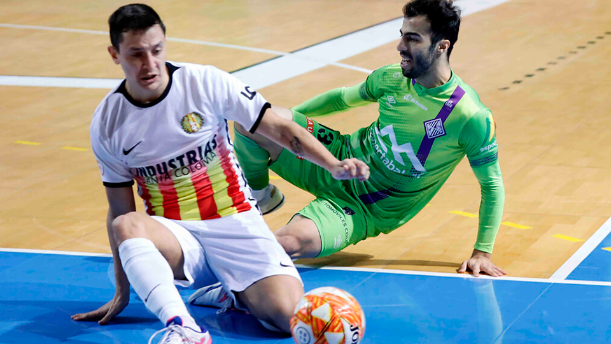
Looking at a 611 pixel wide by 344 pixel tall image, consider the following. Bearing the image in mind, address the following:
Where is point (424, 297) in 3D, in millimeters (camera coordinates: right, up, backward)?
(657, -692, -9336)

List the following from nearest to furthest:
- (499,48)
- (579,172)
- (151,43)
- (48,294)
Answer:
(151,43), (48,294), (579,172), (499,48)

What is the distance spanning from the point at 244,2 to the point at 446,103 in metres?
23.7

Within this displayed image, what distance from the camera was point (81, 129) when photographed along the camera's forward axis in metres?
17.0

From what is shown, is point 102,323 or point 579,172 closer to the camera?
point 102,323

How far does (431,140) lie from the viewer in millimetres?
9719

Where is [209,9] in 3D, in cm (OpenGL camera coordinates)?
(-179, 302, -3166)

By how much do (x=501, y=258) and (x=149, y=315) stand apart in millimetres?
2441

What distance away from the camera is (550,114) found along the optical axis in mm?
17125

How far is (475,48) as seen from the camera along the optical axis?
2361cm

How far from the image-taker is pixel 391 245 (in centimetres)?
1104

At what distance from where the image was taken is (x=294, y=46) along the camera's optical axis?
81.5 ft

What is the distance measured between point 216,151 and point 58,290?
5.20 feet

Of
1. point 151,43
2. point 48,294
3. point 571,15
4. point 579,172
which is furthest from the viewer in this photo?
point 571,15

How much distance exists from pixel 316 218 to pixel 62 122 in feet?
26.1

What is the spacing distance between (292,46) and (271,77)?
148 inches

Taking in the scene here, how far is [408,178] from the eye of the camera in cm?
1012

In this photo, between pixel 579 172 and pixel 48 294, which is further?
pixel 579 172

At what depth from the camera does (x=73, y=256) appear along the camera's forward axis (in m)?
10.7

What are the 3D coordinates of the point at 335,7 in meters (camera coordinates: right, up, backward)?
(0.56, 3.02, -31.28)

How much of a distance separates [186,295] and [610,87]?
10.4 metres

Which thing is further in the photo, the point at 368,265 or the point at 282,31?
the point at 282,31

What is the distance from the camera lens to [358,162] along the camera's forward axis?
7.77m
